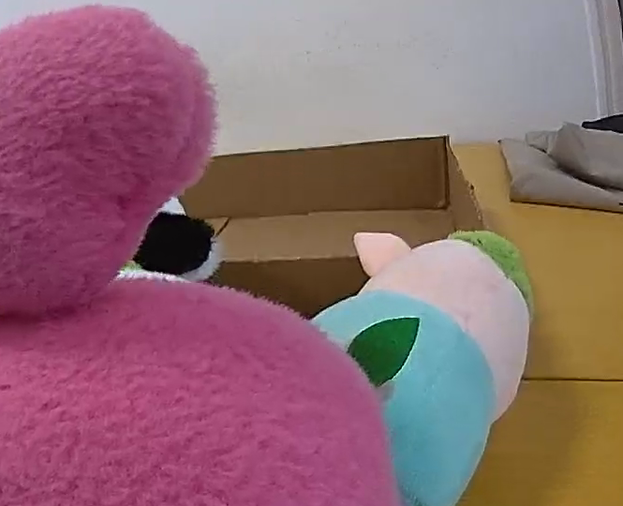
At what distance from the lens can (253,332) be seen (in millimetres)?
110

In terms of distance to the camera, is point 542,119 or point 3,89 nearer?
point 3,89

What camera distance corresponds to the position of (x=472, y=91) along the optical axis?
3.384 ft

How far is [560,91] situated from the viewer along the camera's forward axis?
1007 millimetres

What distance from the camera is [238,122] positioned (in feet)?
3.61

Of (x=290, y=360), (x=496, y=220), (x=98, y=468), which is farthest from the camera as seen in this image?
(x=496, y=220)

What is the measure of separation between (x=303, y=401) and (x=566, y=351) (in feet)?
1.09

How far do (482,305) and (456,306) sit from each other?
1.7cm

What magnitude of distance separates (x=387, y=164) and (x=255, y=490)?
0.58m

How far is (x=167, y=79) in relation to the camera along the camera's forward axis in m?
0.10

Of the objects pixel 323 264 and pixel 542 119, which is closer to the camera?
pixel 323 264

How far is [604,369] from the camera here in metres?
0.36

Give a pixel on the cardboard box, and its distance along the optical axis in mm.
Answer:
(343, 205), 672 mm

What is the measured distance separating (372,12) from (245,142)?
14.06 inches

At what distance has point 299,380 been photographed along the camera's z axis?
0.346ft

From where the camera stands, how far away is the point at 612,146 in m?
0.75

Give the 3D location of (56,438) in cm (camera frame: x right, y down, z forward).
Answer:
(-4.3, 3.1, 8.8)

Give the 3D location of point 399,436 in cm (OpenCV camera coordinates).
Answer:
(2.9, 5.6, 17.6)
